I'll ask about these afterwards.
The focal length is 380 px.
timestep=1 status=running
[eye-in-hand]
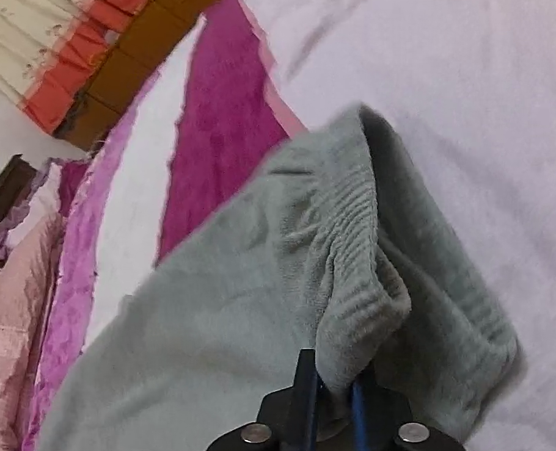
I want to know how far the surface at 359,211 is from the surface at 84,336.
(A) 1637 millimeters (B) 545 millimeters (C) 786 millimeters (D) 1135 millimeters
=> (B) 545 millimeters
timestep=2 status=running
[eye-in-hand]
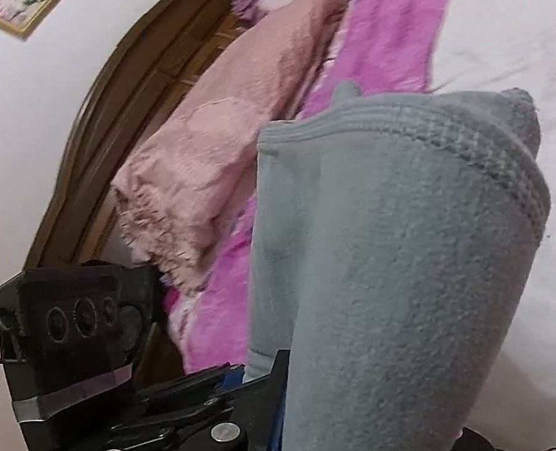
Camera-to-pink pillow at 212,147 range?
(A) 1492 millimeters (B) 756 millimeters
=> (B) 756 millimeters
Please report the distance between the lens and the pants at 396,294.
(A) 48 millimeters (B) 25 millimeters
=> (A) 48 millimeters
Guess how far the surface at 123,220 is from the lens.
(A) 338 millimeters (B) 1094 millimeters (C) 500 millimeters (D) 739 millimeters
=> (B) 1094 millimeters
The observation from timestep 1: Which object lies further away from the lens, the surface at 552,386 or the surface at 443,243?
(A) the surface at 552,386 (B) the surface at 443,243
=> (B) the surface at 443,243
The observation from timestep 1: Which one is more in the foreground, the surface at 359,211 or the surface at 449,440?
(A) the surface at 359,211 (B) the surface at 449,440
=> (B) the surface at 449,440
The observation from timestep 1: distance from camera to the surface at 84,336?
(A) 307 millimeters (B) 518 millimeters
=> (B) 518 millimeters
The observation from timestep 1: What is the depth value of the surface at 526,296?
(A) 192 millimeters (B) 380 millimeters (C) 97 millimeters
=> (C) 97 millimeters
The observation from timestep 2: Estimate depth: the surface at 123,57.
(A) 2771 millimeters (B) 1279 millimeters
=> (B) 1279 millimeters
